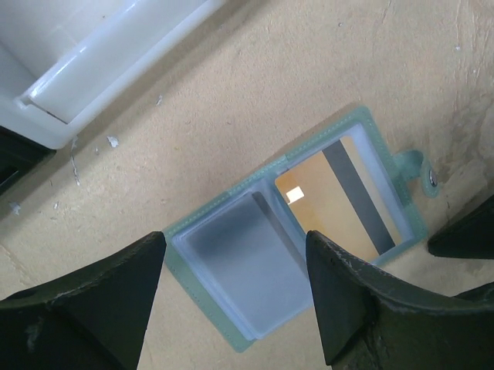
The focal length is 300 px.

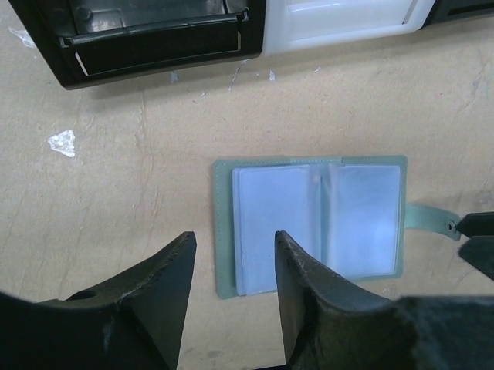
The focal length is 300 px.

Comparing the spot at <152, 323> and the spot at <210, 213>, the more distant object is the spot at <210, 213>.
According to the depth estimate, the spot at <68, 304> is 6.0cm from the camera.
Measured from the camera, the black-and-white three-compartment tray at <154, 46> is 16.7cm away.
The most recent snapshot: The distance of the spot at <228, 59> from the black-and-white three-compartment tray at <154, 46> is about 4.5cm.
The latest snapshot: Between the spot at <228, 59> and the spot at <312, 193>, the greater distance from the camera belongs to the spot at <312, 193>.
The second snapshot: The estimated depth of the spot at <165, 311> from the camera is 9.4cm.
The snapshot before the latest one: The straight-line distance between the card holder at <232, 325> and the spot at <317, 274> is 11.2cm.
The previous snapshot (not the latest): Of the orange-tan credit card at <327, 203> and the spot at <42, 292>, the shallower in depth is the spot at <42, 292>.
